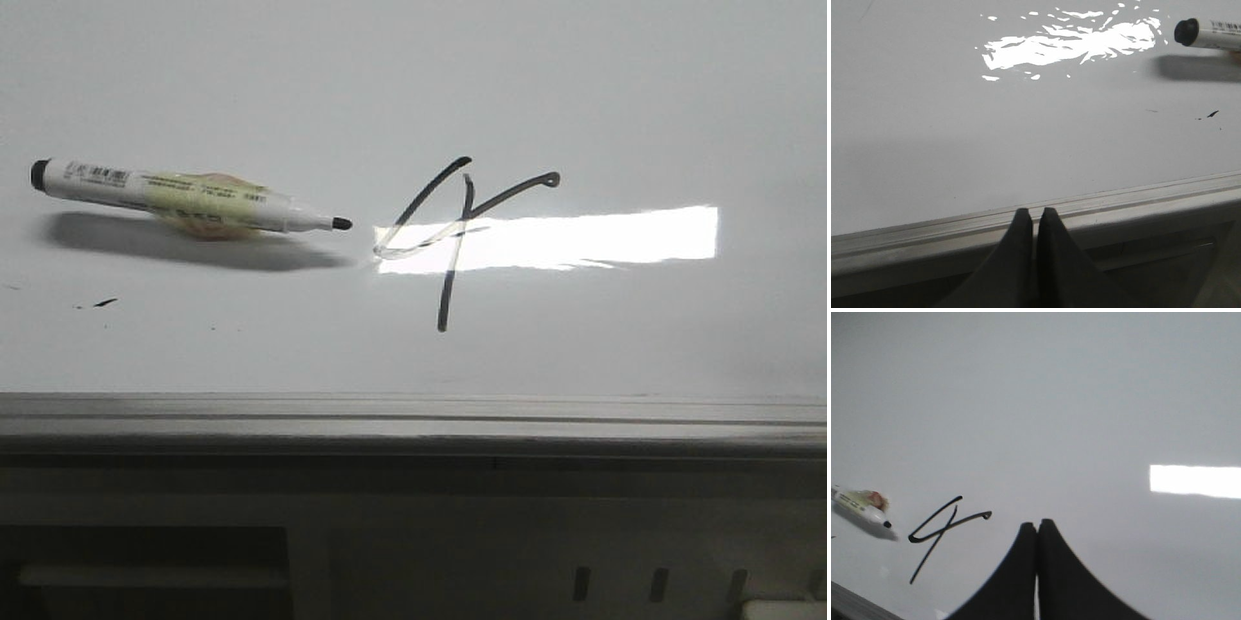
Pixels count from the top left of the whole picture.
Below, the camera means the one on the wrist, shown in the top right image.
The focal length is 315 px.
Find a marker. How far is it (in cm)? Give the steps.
Pixel: (1209, 33)
Opposite edges: (1206, 47), (1210, 21)
Span in pixels = sqrt((1210 - 1206)^2 + (47 - 21)^2) = 26 px
Physical span: about 1.6 cm
Depth = focal length * physical span / span in pixels = 315 * 1.6 / 26 = 19.4 cm
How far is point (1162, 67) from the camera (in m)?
0.217
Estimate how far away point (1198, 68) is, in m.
0.221
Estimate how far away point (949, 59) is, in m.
0.198
